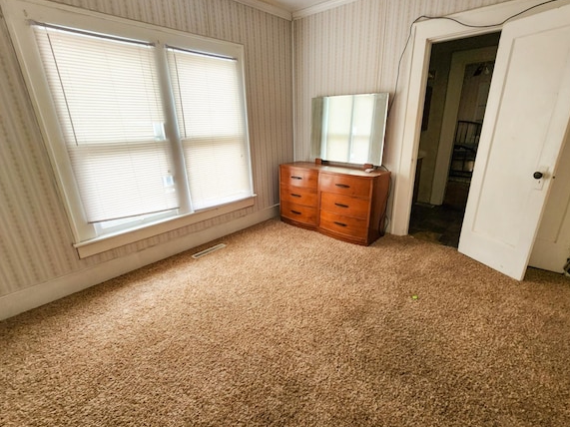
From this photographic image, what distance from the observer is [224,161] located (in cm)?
295

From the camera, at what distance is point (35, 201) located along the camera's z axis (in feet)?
6.37

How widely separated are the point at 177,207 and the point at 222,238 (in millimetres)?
677

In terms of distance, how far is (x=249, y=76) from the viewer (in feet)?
9.63

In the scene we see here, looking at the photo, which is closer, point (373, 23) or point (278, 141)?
point (373, 23)

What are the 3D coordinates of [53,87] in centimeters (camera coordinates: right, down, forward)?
(-161, -88, 186)

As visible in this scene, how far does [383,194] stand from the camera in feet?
9.15

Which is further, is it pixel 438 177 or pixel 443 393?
pixel 438 177

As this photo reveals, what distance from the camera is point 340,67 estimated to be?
2967 millimetres

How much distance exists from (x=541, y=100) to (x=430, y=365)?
79.3 inches

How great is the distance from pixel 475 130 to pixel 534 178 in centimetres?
349

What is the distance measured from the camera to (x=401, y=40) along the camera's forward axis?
2.49 m

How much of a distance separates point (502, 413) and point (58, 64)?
3315 millimetres

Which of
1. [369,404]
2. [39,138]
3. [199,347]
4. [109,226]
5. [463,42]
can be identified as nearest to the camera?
[369,404]

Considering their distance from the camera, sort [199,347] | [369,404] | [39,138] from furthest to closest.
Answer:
1. [39,138]
2. [199,347]
3. [369,404]

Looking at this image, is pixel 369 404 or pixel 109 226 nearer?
pixel 369 404

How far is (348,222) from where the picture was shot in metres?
2.81

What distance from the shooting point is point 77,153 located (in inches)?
79.7

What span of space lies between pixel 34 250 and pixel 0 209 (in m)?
0.36

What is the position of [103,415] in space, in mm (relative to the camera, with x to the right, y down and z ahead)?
(-846, 946, 1244)

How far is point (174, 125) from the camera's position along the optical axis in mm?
2476

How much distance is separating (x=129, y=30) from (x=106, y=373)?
2.43m

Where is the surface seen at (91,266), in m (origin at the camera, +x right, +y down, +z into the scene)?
(-1.63, 0.45, 2.25)
